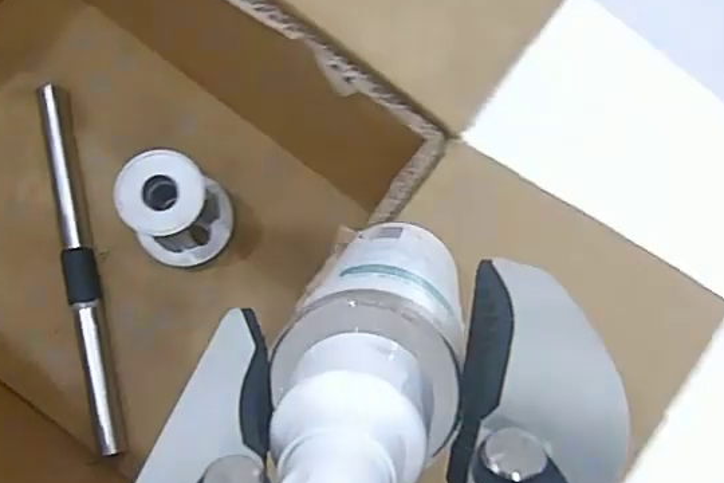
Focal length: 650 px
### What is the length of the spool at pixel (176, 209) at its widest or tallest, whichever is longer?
7.2 centimeters

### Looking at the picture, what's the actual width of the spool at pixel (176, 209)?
4.6 centimeters

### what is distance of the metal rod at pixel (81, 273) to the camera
37.6 centimeters

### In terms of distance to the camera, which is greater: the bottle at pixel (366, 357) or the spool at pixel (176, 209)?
the spool

